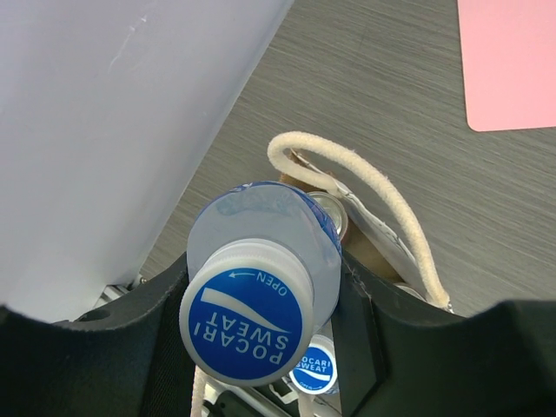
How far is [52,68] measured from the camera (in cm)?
27.1

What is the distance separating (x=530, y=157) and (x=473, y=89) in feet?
0.331

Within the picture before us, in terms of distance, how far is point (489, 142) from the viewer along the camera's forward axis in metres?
0.386

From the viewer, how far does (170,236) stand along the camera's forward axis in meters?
0.467

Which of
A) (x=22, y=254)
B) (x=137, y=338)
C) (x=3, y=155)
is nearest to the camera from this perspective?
(x=137, y=338)

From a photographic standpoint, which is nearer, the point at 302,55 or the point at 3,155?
the point at 3,155

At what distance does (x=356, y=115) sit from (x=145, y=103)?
250 mm

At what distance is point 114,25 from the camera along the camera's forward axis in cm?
29.6

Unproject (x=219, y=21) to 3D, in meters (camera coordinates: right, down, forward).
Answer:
(-0.070, -0.223, 0.399)

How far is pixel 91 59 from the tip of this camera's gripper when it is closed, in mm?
263

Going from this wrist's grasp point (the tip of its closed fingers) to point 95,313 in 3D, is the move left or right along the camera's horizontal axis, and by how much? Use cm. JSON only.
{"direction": "left", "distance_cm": 3.9}

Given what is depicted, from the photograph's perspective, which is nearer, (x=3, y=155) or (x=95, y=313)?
(x=95, y=313)

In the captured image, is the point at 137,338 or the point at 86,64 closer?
the point at 137,338

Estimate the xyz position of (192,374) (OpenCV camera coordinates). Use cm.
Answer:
(-2.9, 5.6, 11.5)

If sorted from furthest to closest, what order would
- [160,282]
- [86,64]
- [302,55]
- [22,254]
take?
[302,55] > [22,254] > [86,64] > [160,282]

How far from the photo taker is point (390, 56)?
430 millimetres

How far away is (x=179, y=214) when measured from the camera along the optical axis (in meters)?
0.469

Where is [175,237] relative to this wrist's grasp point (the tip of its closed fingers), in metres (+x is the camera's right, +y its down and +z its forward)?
(-0.138, 0.019, 0.316)

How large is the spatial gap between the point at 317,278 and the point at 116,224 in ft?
1.255

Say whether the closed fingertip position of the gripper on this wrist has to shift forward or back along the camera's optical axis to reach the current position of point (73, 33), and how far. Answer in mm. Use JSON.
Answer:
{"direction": "forward", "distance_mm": 122}

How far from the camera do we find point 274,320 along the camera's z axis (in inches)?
3.22

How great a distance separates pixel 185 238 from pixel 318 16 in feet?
1.155

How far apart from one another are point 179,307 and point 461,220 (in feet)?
1.213

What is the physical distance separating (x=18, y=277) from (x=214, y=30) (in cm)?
34.2

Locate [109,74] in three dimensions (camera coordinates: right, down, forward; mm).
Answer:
(-158, -127, 314)

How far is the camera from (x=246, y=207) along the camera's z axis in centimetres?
10.4

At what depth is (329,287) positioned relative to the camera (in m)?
0.110
